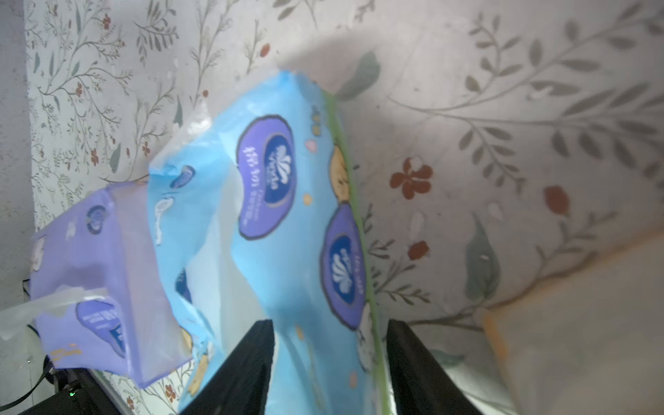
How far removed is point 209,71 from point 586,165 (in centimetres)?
20.0

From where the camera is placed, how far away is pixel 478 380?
0.312ft

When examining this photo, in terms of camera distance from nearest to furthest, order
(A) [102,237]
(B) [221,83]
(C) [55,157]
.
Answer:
(A) [102,237], (B) [221,83], (C) [55,157]

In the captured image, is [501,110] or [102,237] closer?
[501,110]

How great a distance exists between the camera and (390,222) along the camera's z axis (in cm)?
10.8

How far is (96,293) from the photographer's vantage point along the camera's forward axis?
11.8cm

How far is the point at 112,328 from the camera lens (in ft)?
0.430

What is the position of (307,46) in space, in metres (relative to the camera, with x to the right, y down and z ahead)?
(-0.011, -0.077, 0.122)

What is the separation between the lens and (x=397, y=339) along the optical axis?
85 millimetres

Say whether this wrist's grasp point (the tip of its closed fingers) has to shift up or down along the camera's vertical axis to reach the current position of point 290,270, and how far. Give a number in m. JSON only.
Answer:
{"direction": "up", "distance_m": 0.029}

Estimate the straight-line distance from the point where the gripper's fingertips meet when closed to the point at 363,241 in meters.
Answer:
0.042

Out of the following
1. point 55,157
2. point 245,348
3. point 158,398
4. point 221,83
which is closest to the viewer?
point 245,348

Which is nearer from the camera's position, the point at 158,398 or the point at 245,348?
the point at 245,348

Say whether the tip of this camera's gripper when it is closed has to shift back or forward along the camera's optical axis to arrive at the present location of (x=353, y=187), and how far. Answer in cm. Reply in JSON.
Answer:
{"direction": "forward", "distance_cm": 1.8}

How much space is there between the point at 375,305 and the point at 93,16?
36.5 cm

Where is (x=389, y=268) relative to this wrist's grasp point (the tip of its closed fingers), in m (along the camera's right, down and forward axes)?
(0.028, -0.022, 0.014)

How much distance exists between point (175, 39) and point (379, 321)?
227 mm

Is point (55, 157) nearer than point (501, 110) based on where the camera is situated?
No

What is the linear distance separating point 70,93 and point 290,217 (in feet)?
1.224

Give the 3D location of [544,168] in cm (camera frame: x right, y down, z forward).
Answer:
(7.6, -1.1, 8.1)

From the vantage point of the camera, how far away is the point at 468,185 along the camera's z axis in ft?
0.303

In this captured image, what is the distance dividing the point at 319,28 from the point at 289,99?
57mm

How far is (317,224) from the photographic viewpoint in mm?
81

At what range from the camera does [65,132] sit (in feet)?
0.954

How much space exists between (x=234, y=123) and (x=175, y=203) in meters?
0.049

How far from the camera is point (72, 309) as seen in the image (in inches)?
5.27

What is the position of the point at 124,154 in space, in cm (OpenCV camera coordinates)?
(-19.7, -4.4, 22.3)
